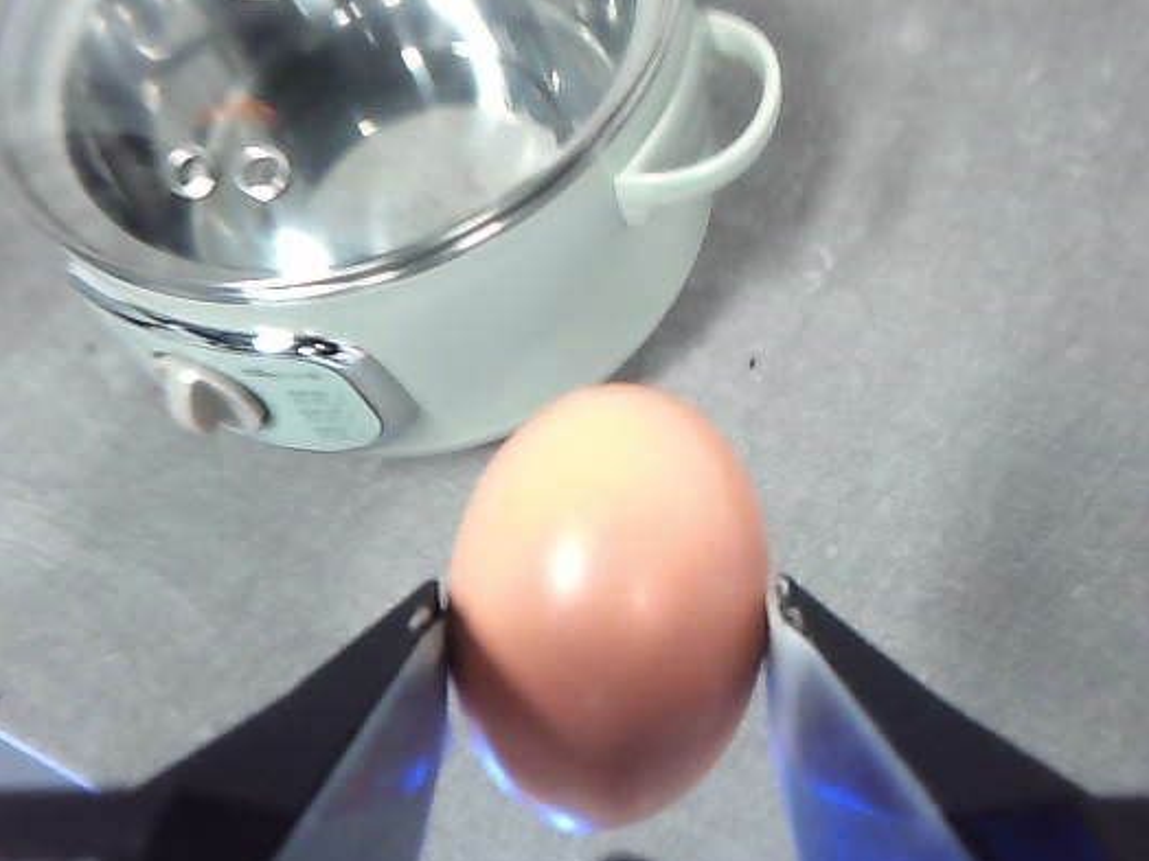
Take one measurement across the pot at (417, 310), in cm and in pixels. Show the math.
Physical size ≈ 23.9 cm
Edge pixels: (14, 175), (742, 175)
Size in the image = 742 - 14 = 728 px
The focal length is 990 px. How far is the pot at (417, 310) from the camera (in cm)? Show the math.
Depth = focal length * physical size / size in the image = 990 * 23.9 / 728 = 32.5 cm
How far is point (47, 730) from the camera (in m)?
0.382
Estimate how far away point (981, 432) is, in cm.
38.0
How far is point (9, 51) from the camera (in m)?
0.352
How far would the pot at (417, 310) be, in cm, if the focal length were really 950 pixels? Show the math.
Depth = focal length * physical size / size in the image = 950 * 23.9 / 728 = 31.2 cm
